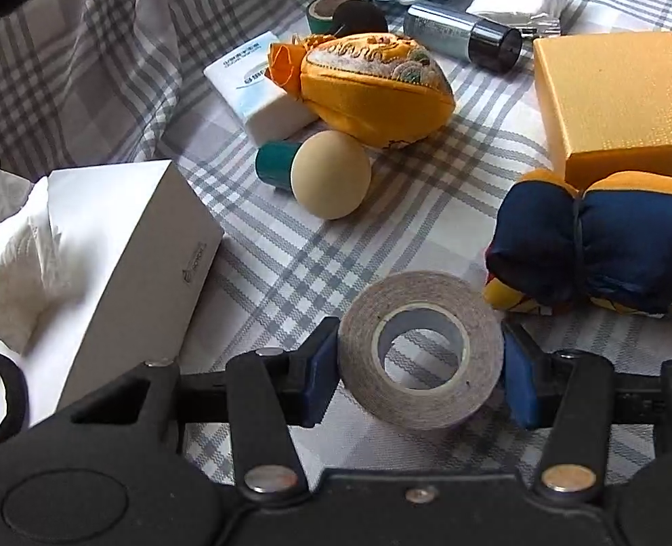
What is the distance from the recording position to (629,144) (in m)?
0.164

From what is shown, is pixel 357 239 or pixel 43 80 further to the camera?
pixel 43 80

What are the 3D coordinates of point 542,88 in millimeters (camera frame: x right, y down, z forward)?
(94, -85, 209)

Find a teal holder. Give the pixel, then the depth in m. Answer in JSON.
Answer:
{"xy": [315, 173], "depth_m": 0.206}

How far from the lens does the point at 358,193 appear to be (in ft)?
0.706

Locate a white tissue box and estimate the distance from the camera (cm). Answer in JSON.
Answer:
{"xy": [106, 257], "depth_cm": 18.0}

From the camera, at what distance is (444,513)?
54 mm

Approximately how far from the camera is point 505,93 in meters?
0.243

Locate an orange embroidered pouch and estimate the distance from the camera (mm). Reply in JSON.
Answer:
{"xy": [372, 85], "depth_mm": 187}

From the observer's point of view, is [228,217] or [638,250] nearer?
[638,250]

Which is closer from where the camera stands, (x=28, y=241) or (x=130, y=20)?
(x=28, y=241)

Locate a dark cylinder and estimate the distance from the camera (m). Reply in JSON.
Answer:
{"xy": [465, 38], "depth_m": 0.250}

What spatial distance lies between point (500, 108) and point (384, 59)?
0.264ft

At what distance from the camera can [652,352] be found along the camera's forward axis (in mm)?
153

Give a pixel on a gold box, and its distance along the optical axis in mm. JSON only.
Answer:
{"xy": [637, 105], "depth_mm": 172}

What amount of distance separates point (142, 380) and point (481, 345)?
78 mm

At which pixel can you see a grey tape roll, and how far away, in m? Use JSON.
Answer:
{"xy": [421, 349], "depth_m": 0.183}

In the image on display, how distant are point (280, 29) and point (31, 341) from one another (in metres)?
0.283

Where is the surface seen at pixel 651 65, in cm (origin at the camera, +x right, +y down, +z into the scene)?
(14.0, -9.2, 18.1)

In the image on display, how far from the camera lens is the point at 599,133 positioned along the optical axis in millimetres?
171

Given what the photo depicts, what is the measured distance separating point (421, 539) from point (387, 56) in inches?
7.14

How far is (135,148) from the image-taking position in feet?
0.942

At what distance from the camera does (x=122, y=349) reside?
180mm
